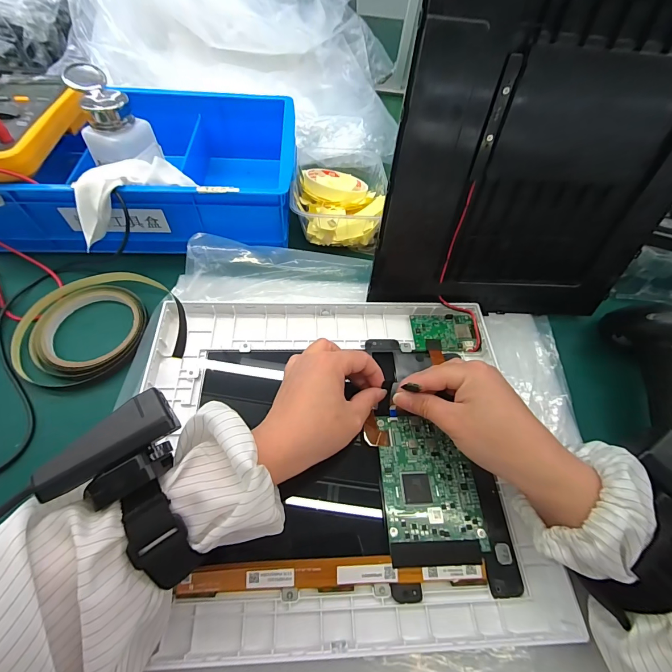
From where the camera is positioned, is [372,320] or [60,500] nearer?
[60,500]

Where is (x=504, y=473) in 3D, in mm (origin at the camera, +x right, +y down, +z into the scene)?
(102, 83, 214)

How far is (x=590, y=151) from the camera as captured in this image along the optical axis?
25.7 centimetres

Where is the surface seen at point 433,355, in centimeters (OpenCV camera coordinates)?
(9.1, 1.7, 32.5)

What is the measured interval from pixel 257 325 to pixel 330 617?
0.749ft

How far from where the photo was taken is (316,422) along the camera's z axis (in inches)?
8.74

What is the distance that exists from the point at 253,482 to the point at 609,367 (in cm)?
36.2

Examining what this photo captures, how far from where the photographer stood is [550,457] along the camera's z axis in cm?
20.3

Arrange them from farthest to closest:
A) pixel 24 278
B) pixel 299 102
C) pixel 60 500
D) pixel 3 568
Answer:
pixel 299 102, pixel 24 278, pixel 60 500, pixel 3 568

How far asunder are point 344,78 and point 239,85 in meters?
0.192

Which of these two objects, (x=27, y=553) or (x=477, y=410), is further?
(x=477, y=410)

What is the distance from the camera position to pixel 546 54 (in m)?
0.212

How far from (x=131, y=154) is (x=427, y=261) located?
298 mm

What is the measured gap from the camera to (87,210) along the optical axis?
0.307 m

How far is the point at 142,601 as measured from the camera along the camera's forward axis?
17.6 centimetres

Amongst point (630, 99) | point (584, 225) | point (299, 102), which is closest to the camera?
point (630, 99)

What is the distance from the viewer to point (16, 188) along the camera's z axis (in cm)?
30.6

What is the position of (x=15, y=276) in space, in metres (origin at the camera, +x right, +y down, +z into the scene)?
(-0.365, -0.069, 0.380)

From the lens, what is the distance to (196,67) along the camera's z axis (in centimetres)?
53.1

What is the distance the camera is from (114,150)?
31.6 centimetres

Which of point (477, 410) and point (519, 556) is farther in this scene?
point (519, 556)

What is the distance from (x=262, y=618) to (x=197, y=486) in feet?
0.338

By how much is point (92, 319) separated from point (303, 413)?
25.8 cm
